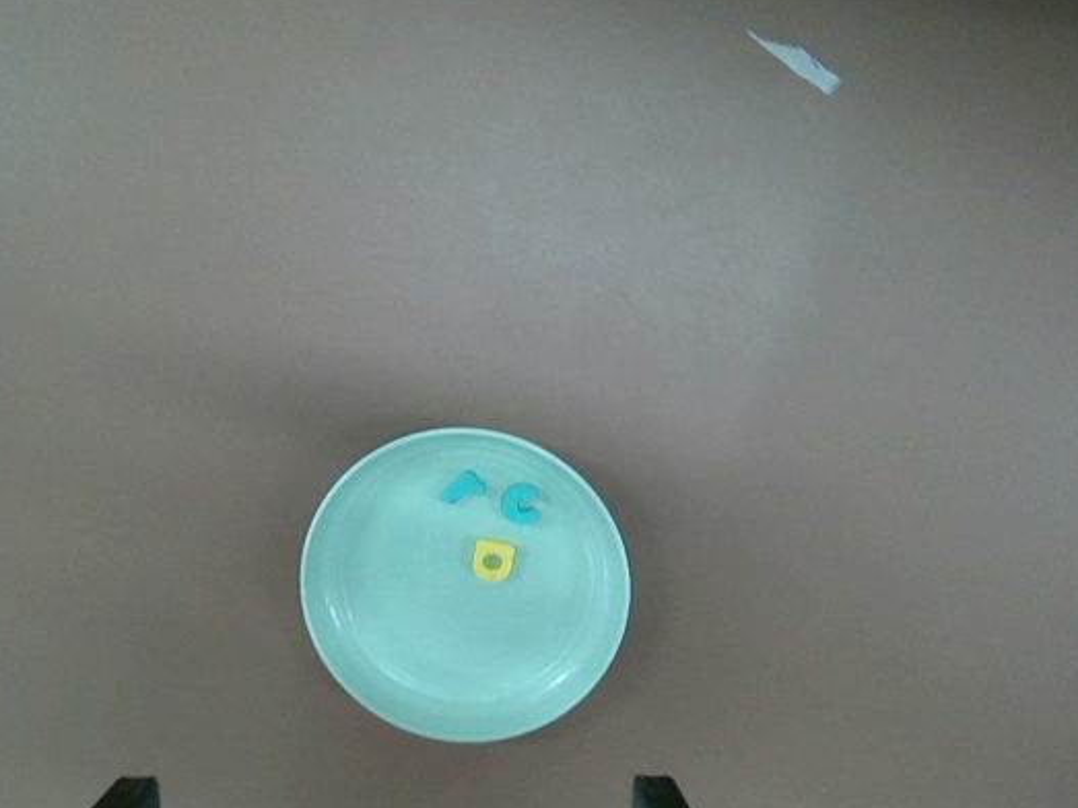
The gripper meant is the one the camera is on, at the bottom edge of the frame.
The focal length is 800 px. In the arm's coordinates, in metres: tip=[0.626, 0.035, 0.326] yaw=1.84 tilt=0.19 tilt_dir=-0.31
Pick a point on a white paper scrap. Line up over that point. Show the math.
White paper scrap: at (802, 64)
Spot straight below the gripper: (488, 462)
Error right in the image ≈ 0.169 m
Error up in the image ≈ 0.216 m
Image right, in the arm's axes = (cos(yaw), sin(yaw)) = (cos(1.84), sin(1.84)) = (-0.266, 0.964)
Image up, in the arm's axes = (-sin(yaw), cos(yaw)) = (-0.964, -0.266)
Move = error right × image right + error up × image up = 0.169 × (-0.266, 0.964) + 0.216 × (-0.964, -0.266) = (-0.253, 0.105) m
Goal = tip + move = (0.626, 0.035) + (-0.253, 0.105) = (0.373, 0.140) m
Length of the move = √((-0.253)² + 0.105²) = 0.274 m
Lined up before moving (within 0.02 m)? 0.274 ≥ 0.02, so no
